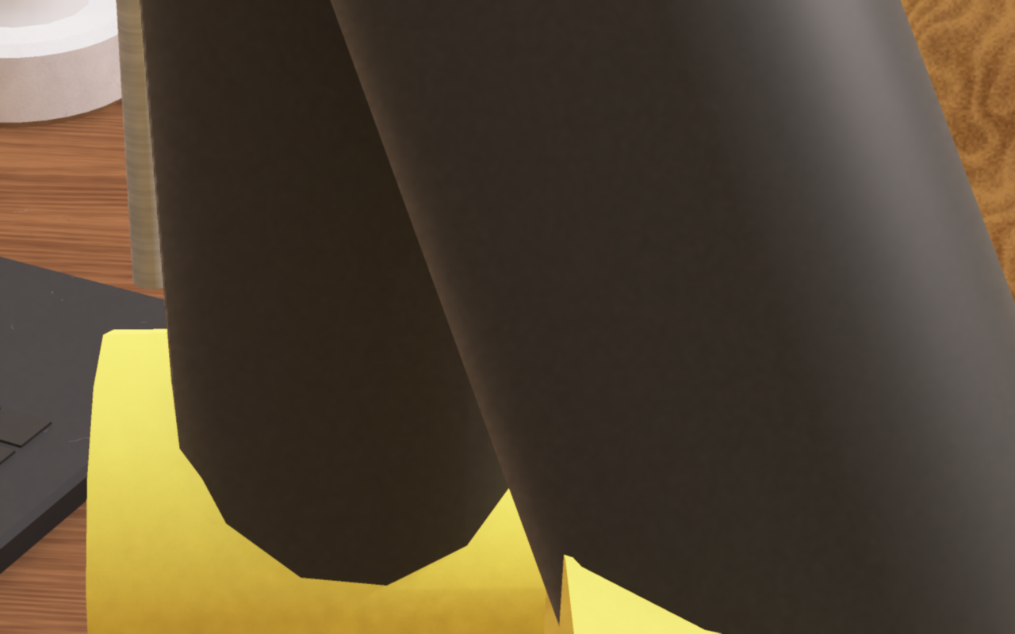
How long would a straight line from pixel (156, 339) to pixel (657, 460) be in millimeters? Just the number.
=> 235
How long would a straight line from pixel (230, 60) to pixel (773, 485) be in millimeters? Just the number.
=> 149
How long would a straight line from pixel (15, 295) to pixel (104, 515) be in millimeters? Just the number.
=> 367
Need the farther of pixel (104, 515) and pixel (15, 295) from the camera.
=> pixel (15, 295)
How far from the camera would you say pixel (657, 460) is in millimeters? Just the number.
=> 348
Tell me how far into the scene pixel (773, 485) sits, measured from the camera. (in millimeters) Just the number.
=> 343
